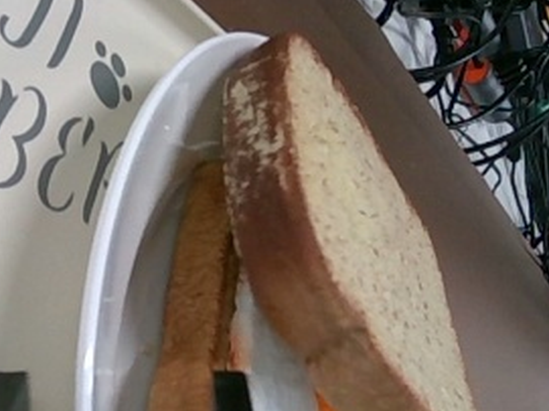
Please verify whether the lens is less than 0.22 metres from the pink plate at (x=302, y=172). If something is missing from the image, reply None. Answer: None
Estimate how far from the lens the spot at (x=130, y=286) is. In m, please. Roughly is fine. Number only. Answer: 0.19
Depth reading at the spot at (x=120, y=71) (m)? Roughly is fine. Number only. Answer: 0.22
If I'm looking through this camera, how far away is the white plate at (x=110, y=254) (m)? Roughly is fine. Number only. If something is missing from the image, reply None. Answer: 0.15
